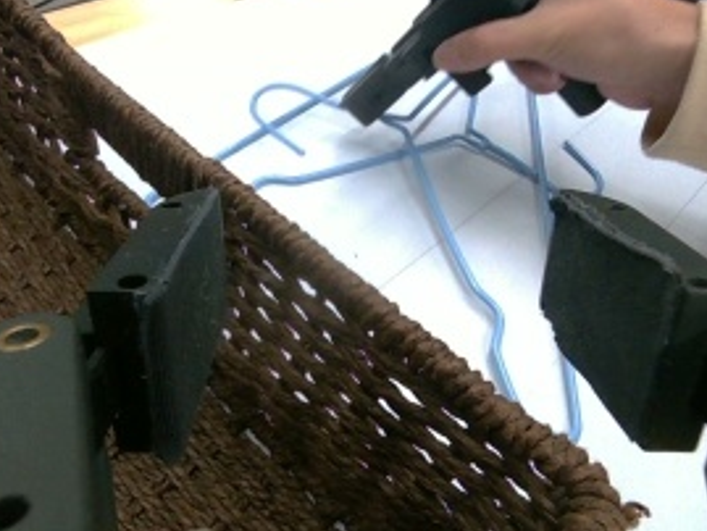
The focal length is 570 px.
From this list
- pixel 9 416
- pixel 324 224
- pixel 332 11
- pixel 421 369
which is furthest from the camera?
pixel 332 11

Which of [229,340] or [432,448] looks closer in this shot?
[432,448]

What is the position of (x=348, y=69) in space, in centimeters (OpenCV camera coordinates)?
(-0.4, -15.2, 44.9)

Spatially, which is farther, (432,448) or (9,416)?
(432,448)

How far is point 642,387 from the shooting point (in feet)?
0.277

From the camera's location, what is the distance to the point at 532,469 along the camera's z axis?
0.416 ft

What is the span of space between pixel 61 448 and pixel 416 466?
0.118 m

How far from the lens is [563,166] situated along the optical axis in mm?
402

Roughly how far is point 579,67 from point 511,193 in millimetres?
100

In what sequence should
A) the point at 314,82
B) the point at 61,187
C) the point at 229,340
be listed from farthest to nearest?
the point at 314,82 > the point at 61,187 > the point at 229,340

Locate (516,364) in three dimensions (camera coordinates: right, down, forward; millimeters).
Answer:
(81, 49, 284)

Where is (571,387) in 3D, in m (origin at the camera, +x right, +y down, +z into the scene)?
(0.107, 0.060, 0.278)

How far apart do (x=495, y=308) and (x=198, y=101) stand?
24.4 cm

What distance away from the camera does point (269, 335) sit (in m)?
0.190

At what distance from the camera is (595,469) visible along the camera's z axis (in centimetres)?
11.9

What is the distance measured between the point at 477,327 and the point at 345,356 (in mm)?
148

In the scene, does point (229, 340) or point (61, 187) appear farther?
point (61, 187)

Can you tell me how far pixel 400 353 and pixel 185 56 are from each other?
14.30 inches

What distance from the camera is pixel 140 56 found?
0.420m

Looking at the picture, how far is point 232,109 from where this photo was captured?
1.290 ft

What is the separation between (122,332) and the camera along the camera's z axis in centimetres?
7.8

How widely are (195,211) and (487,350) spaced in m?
0.215

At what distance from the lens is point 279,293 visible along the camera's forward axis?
0.580 ft
